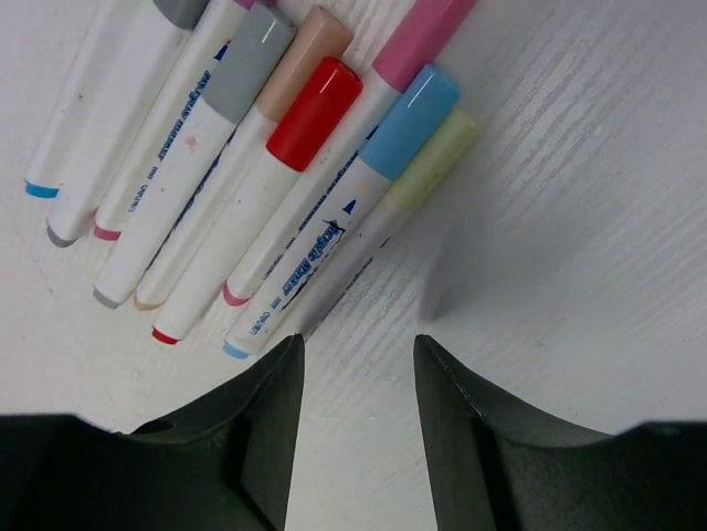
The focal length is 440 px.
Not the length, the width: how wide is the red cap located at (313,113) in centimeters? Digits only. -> 1.3
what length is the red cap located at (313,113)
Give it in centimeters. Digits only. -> 3.3
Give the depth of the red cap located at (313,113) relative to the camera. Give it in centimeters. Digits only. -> 12.1
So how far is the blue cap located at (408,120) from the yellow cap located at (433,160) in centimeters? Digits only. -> 1.4
